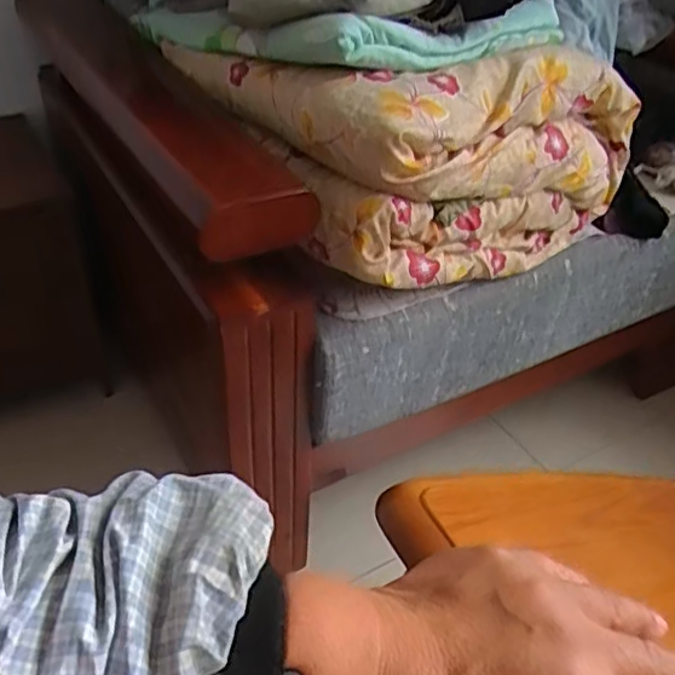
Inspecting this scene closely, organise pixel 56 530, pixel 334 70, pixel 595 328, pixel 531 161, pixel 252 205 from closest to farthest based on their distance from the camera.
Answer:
pixel 56 530 → pixel 252 205 → pixel 334 70 → pixel 531 161 → pixel 595 328

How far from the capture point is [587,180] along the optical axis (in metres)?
0.78

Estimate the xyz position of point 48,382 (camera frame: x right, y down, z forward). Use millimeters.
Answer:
(-474, 74, 1137)

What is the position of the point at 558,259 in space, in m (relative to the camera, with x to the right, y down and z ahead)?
(0.269, -0.095, 0.843)

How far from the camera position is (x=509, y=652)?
0.824ft

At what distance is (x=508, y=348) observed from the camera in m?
0.87

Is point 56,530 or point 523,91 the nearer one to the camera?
point 56,530

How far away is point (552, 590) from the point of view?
0.903 ft

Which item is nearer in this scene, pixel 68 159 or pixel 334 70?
pixel 334 70

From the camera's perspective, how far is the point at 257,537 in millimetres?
245

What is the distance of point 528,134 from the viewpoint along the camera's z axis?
28.02 inches

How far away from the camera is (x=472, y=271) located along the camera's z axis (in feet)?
2.45

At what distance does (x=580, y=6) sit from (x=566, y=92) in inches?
7.51

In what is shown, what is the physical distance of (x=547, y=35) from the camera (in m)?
0.74

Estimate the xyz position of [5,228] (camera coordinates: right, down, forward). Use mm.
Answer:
(-435, -144, 909)

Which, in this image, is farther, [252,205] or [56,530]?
[252,205]

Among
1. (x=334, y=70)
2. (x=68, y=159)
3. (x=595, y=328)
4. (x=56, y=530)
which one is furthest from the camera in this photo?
(x=68, y=159)

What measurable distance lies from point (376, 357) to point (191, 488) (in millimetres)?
488

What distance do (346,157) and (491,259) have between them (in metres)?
0.23

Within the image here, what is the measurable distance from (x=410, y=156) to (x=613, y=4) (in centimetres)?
49.1

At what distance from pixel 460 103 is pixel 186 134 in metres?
0.44

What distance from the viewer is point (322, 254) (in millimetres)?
696

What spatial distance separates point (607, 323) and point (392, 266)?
0.45m
